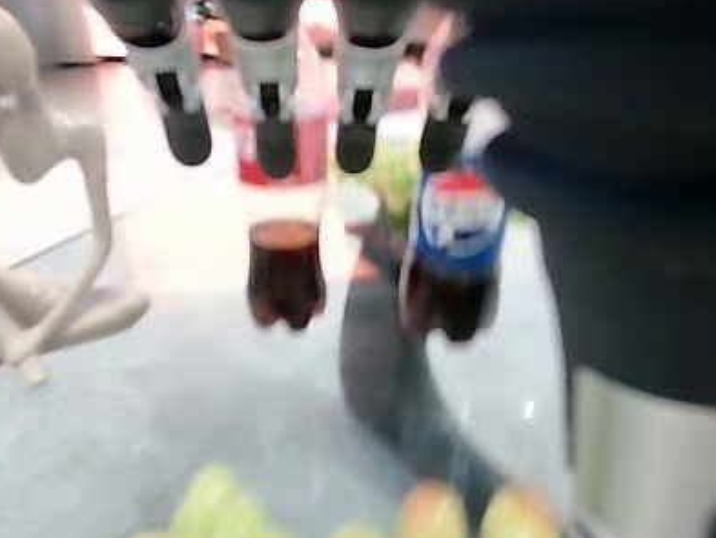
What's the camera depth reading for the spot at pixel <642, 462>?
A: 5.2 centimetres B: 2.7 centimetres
A
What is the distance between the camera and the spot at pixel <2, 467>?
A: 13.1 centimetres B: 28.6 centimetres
B
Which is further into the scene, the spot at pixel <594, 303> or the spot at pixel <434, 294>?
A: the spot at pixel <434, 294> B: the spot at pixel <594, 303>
A
